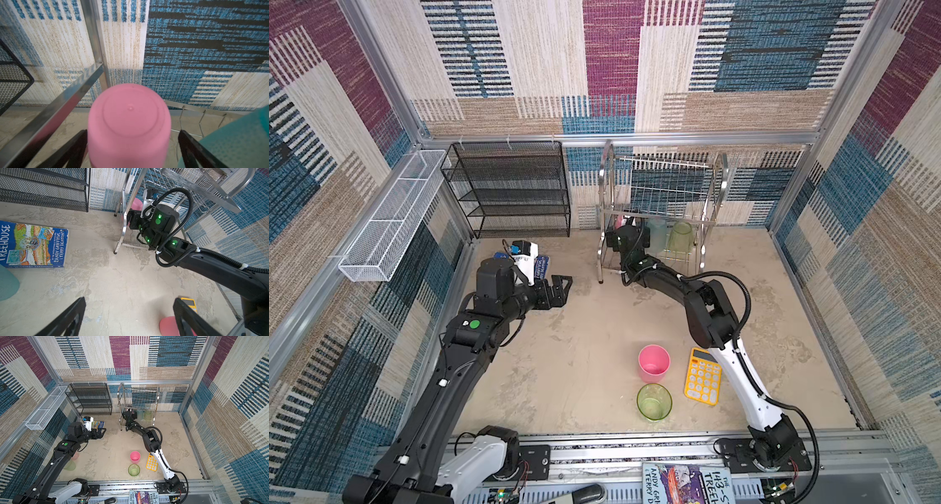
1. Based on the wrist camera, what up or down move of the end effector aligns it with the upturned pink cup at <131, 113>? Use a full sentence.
The up/down move of the end effector in its own frame that lines it up with the upturned pink cup at <131, 113> is 4.1 centimetres up.
